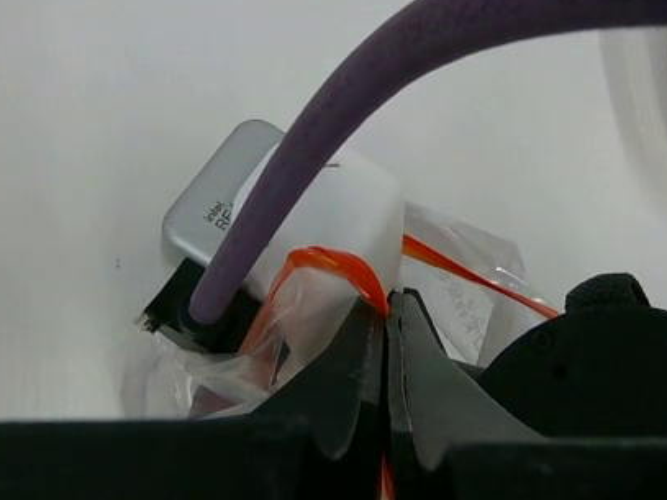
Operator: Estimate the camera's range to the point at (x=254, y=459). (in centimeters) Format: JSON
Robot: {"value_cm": 3.5}
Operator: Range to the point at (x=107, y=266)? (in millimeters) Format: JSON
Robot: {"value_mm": 321}
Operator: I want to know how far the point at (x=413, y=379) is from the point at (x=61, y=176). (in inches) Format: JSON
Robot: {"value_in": 10.9}
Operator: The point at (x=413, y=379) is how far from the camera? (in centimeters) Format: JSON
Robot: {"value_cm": 9.4}
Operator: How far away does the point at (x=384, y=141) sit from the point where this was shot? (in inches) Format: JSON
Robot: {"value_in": 14.4}
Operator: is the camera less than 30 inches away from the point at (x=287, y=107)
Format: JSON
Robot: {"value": true}
